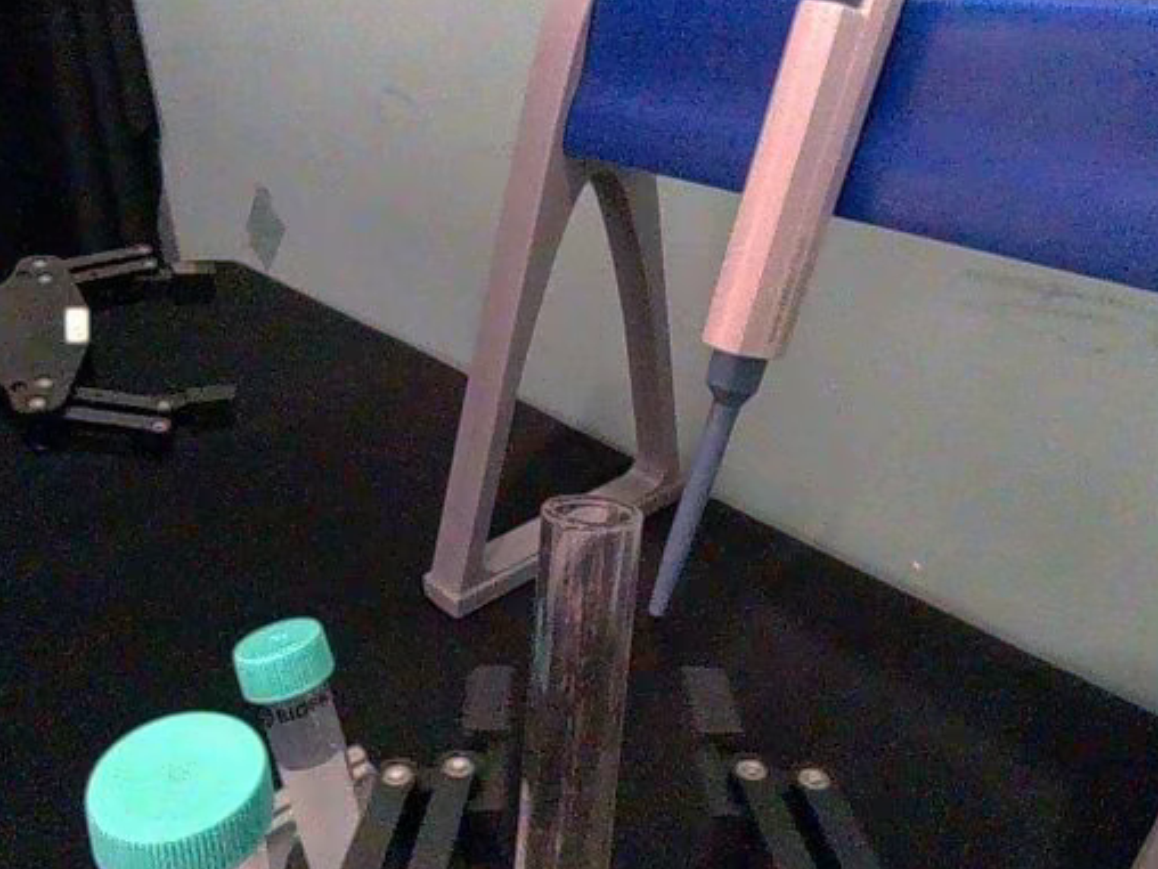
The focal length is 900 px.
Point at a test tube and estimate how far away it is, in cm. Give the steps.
Position in the image: (181, 792)
Edges: (91, 841), (266, 836)
Apparent size = √((266 - 91)² + (841 - 836)²) = 175 px
True size ≈ 3.1 cm
Depth = focal length · true size / apparent size = 900 · 3.1 / 175 = 15.9 cm
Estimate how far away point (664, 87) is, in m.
0.32
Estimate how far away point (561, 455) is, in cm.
54.7
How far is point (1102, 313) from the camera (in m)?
0.34
